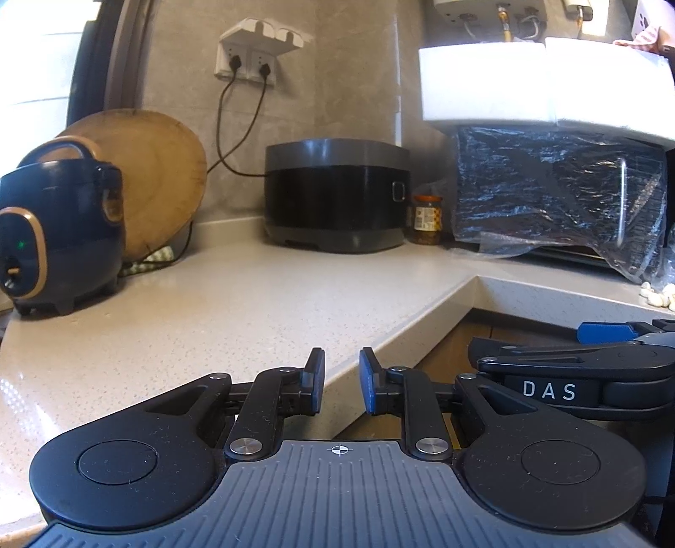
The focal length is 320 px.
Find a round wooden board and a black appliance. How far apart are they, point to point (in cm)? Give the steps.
Round wooden board: at (160, 157), depth ≈ 50.1 cm
Black appliance: at (333, 194), depth ≈ 58.0 cm
Difference across the image ≈ 34.0 cm
Depth difference = 58.0 - 50.1 = 7.9 cm
Distance = √(difference across the image² + depth difference²) = √(34.0² + 7.9²) = 34.9 cm
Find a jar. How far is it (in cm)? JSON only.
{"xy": [427, 213], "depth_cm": 69.9}
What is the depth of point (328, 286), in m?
0.41
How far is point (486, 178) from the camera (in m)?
0.55
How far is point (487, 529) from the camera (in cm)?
3.5
